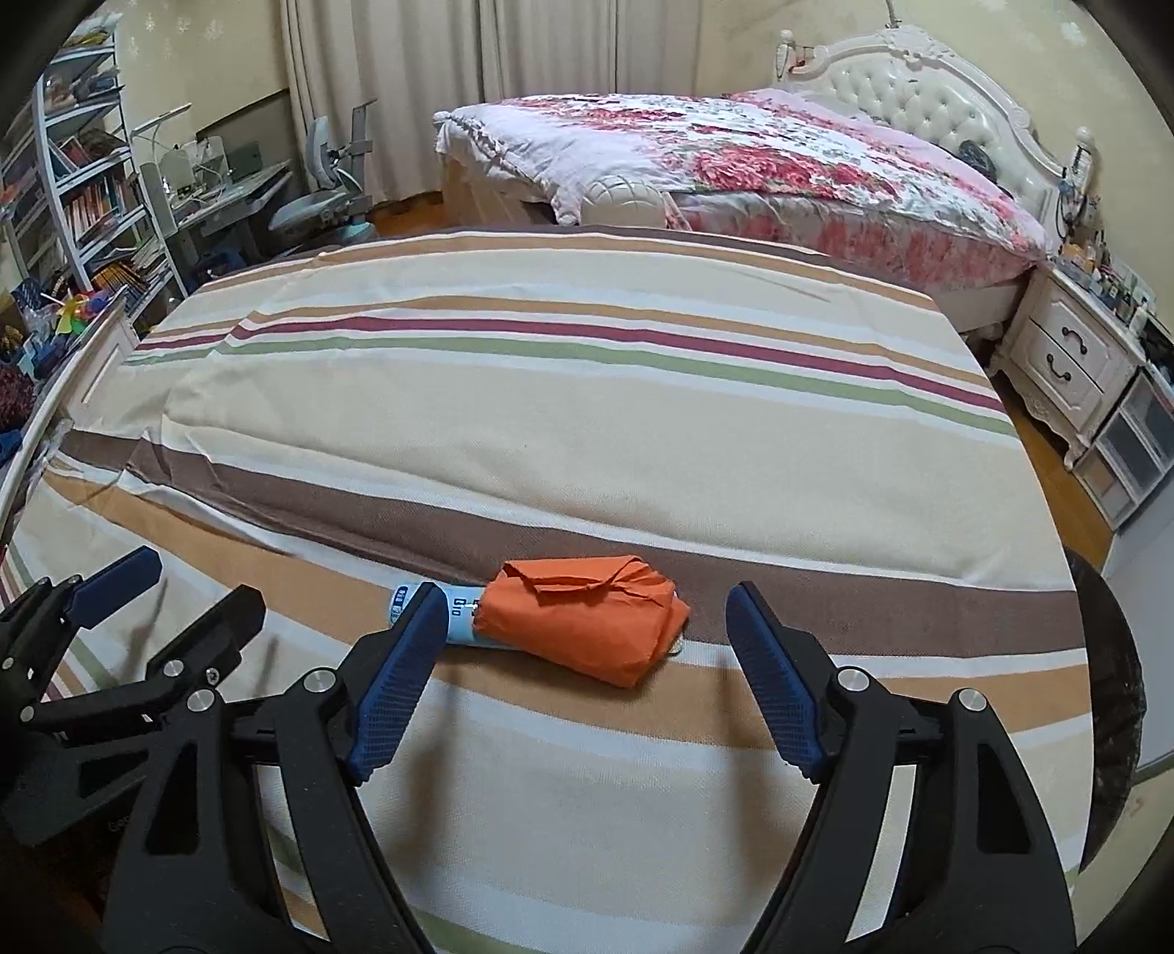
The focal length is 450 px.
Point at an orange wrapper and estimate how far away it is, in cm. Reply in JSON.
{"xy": [605, 617], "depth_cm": 11.7}
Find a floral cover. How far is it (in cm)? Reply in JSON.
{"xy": [764, 164], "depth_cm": 50.2}
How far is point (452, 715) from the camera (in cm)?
11.6
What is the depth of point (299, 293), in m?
0.289
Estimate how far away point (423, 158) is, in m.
2.043
